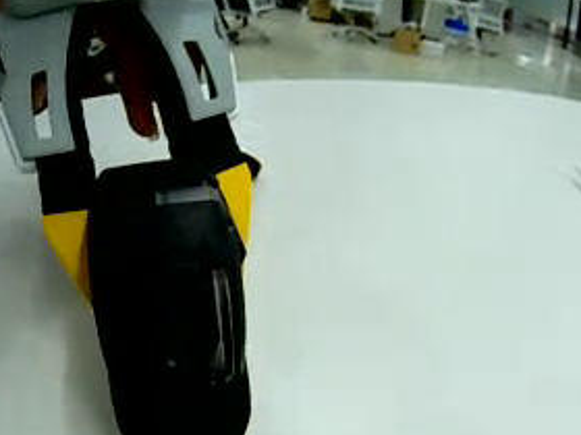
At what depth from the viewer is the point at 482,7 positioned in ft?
12.680

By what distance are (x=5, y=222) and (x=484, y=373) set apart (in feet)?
1.008

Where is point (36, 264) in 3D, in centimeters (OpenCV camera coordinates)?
(-14.7, 2.7, 22.5)

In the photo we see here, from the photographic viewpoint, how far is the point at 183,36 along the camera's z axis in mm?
169

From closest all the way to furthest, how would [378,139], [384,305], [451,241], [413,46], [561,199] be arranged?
[384,305], [451,241], [561,199], [378,139], [413,46]

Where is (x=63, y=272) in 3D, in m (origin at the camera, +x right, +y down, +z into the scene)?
(-0.127, 0.031, 0.222)

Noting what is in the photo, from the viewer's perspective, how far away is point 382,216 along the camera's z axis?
0.289 m

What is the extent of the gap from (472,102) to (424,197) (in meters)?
0.288

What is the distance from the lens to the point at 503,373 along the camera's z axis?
184 mm

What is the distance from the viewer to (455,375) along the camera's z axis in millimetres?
183

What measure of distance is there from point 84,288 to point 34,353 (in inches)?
2.21

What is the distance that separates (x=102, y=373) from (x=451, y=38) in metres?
4.537

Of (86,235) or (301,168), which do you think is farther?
(301,168)

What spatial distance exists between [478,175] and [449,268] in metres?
0.141

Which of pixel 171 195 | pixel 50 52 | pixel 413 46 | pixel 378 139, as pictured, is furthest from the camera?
pixel 413 46

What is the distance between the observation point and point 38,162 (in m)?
0.147

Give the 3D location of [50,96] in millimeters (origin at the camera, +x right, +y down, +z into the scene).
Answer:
(-92, -50, 150)

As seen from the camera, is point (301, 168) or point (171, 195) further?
point (301, 168)

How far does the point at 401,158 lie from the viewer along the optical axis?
1.197 feet

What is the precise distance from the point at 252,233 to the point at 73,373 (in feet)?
0.447

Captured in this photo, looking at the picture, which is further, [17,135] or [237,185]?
[237,185]

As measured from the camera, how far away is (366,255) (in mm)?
254

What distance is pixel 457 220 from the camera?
0.953 ft
